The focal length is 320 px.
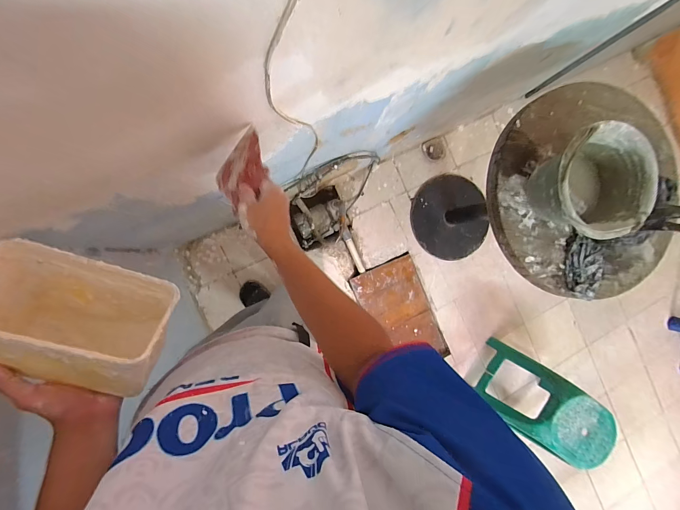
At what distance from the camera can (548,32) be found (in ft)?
2.617

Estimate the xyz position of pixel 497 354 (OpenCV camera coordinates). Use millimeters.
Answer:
(767, 484, 1531)

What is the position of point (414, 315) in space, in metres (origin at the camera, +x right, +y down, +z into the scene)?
(0.371, 0.297, 1.560)

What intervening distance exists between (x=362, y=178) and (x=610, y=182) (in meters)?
0.905

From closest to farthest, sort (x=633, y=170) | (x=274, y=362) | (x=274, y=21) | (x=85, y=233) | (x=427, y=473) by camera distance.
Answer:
(x=427, y=473)
(x=274, y=21)
(x=274, y=362)
(x=85, y=233)
(x=633, y=170)

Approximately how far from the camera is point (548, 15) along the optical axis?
2.253 ft

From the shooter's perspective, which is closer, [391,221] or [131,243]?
[131,243]

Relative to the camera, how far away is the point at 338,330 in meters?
0.462

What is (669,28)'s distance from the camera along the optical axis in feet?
5.183

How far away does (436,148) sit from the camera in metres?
1.567

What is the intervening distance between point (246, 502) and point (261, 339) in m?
0.301

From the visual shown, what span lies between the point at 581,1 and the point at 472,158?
0.925 metres

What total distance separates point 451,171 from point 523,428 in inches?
46.20

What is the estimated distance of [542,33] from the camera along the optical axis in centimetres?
77.7

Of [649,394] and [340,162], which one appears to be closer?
[340,162]

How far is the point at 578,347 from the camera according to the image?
1.748 metres

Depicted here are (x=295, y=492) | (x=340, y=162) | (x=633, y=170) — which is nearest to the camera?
(x=295, y=492)

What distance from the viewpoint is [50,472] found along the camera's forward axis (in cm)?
35.5

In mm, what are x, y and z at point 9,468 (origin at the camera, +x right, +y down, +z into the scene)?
(-415, 269, 396)

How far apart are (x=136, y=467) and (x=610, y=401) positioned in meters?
2.307

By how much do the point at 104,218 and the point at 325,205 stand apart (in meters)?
0.911

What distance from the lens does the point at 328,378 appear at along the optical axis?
1.443 feet
